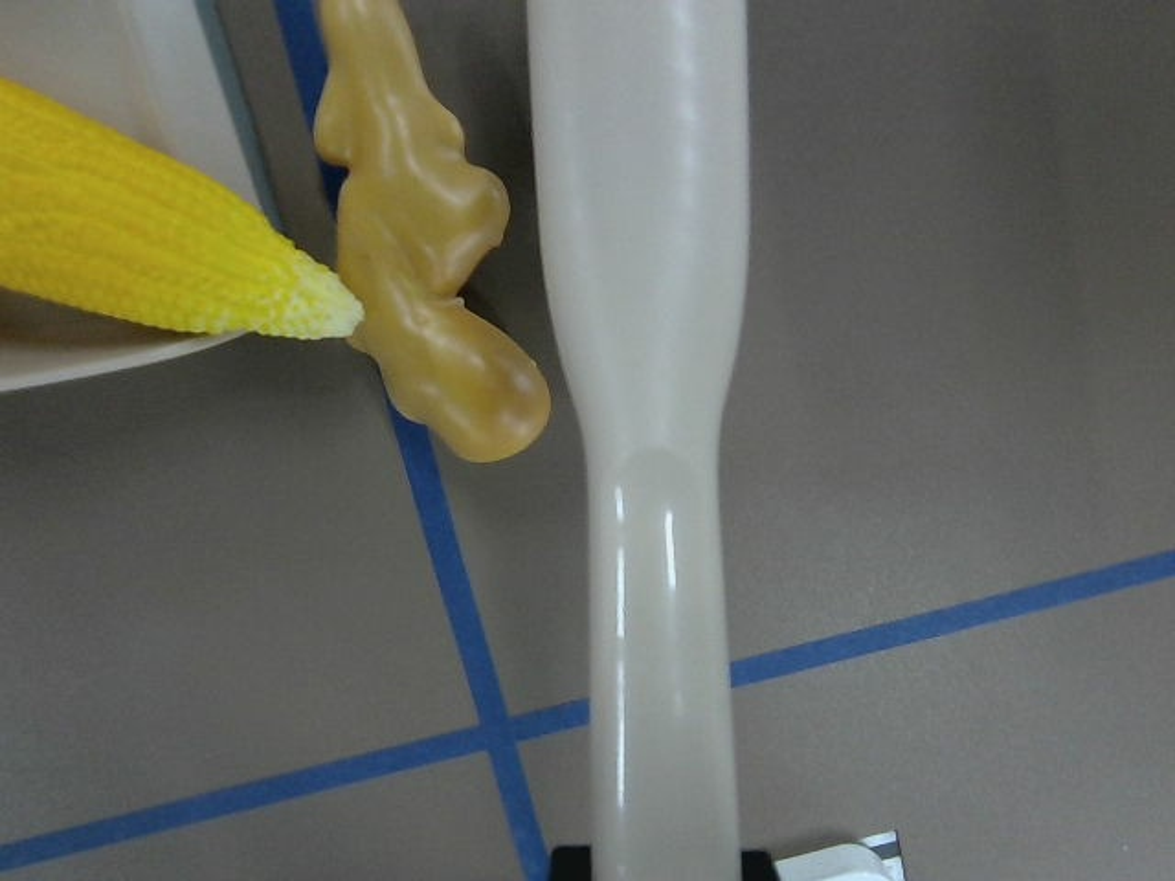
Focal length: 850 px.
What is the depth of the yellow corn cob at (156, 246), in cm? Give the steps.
True span ≈ 4.0 cm
Opposite edges: (122, 317), (194, 171)
Span in the image = √((194 − 122)² + (317 − 171)²) = 163 px
Distance = focal length × true span / span in the image = 850 × 4.0 / 163 = 20.9 cm
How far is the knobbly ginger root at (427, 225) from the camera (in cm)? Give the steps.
True span ≈ 4.6 cm
Opposite edges: (338, 245), (507, 209)
Span in the image = √((507 − 338)² + (245 − 209)²) = 173 px
Distance = focal length × true span / span in the image = 850 × 4.6 / 173 = 22.6 cm
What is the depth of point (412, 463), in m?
0.27
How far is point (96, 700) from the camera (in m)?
0.28
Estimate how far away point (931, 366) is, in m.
0.27
